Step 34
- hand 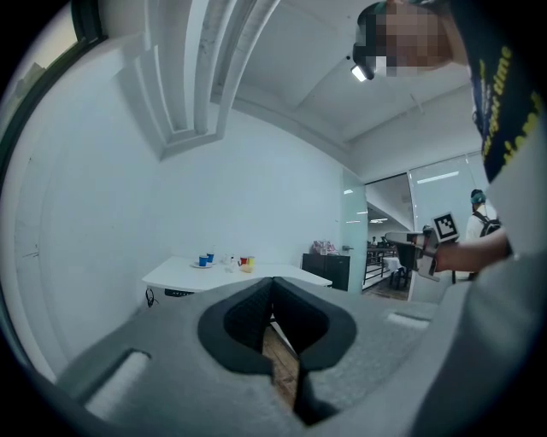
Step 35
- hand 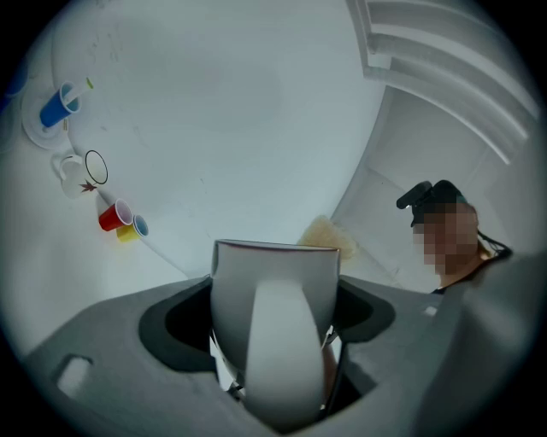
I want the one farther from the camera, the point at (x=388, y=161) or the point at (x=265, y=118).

the point at (x=388, y=161)

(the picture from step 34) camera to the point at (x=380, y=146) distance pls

2.17 meters

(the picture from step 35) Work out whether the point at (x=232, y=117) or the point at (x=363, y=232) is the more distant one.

the point at (x=363, y=232)

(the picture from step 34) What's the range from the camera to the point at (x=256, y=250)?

1.31 meters

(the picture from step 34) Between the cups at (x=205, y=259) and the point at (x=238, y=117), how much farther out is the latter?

0.46 meters

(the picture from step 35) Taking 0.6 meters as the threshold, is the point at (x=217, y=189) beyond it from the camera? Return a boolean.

false

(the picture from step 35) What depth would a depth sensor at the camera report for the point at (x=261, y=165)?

0.51 meters

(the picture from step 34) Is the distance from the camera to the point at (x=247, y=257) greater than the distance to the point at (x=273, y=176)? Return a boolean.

false

